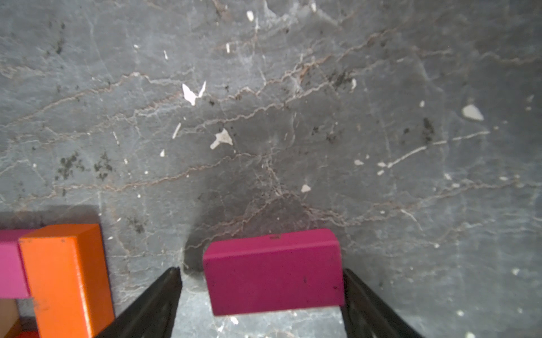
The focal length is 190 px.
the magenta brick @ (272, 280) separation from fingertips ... 17 mm
